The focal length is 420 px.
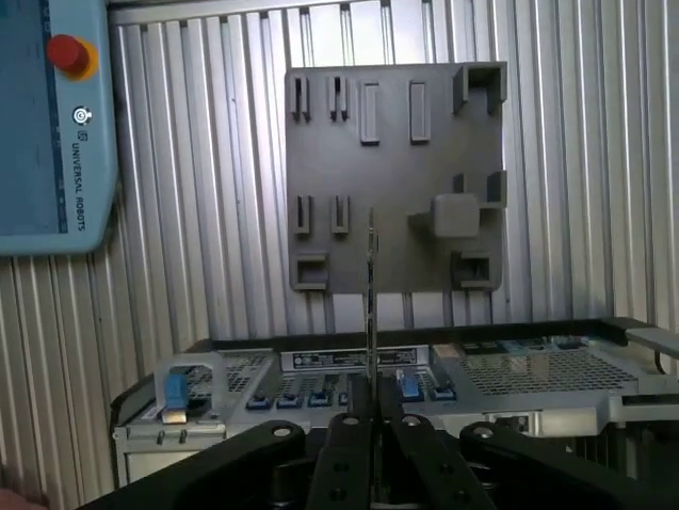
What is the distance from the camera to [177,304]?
0.422 metres

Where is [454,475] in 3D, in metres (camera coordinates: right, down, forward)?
(0.022, 0.043, 0.081)

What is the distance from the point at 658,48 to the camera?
40.1cm

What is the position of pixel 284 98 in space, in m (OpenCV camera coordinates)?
(-0.054, -0.152, 0.409)

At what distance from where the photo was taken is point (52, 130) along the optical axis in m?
0.380

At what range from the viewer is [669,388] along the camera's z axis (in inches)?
10.21

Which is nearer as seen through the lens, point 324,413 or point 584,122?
point 324,413

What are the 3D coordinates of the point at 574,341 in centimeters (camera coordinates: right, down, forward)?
(21.3, 7.9, 37.7)

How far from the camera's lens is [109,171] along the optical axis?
14.96 inches

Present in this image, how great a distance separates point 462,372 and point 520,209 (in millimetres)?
183

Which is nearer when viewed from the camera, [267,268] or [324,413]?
[324,413]

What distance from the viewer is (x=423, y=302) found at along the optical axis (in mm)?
416

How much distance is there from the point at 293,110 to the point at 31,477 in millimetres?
465

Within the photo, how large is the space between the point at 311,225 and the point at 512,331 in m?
0.217

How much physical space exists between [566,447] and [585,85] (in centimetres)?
35.0

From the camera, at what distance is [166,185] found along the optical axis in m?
0.417

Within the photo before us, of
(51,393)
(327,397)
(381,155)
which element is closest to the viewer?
(327,397)

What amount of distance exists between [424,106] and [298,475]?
0.364 m

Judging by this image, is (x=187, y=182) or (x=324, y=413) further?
(x=187, y=182)

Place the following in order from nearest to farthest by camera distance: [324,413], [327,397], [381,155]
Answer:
[324,413]
[327,397]
[381,155]

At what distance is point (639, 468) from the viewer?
0.385 meters

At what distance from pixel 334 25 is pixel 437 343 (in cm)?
32.3

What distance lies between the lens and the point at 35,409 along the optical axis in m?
0.431
